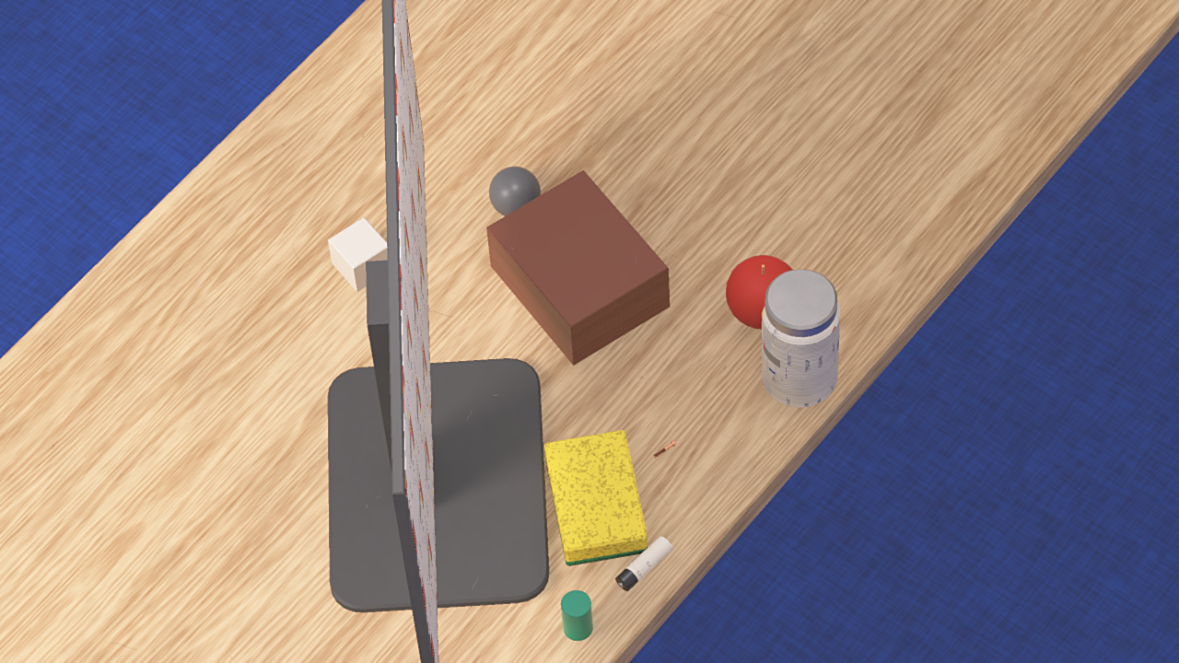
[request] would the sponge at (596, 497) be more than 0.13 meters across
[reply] no
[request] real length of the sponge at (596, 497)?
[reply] 0.10 meters
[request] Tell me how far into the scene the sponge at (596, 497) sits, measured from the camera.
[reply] 2.78 meters
